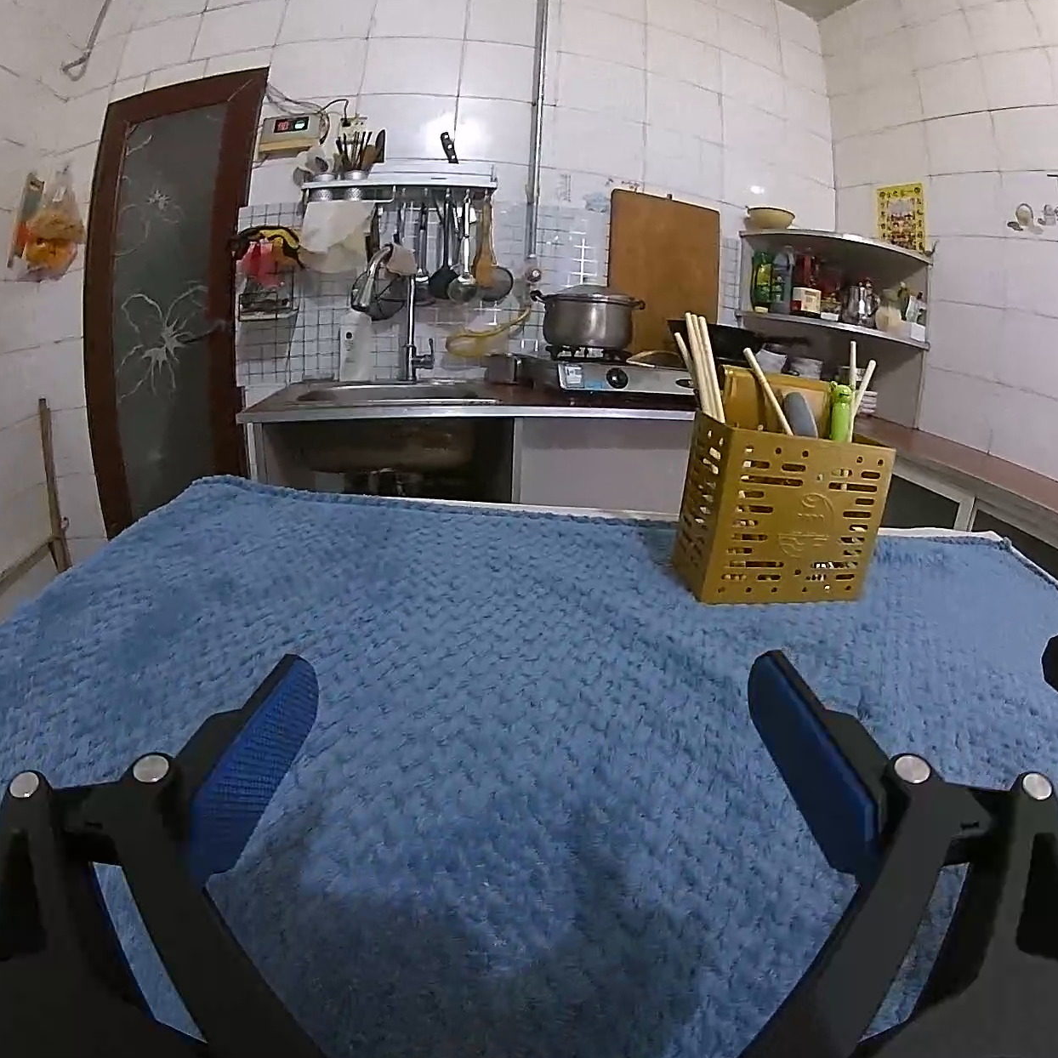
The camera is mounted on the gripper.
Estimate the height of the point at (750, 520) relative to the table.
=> ~6.4 centimeters
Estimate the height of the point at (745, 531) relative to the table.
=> ~5.6 centimeters
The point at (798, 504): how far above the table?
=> ~7.8 centimeters
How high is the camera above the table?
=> ~18.2 centimeters
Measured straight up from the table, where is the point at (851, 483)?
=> ~9.7 centimeters
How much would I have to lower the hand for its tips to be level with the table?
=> ~10.4 centimeters
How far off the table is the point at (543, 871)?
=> ~0.0 centimeters
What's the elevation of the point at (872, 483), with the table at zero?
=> ~9.8 centimeters
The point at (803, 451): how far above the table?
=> ~11.6 centimeters
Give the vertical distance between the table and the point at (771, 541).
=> ~4.9 centimeters
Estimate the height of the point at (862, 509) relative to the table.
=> ~7.6 centimeters
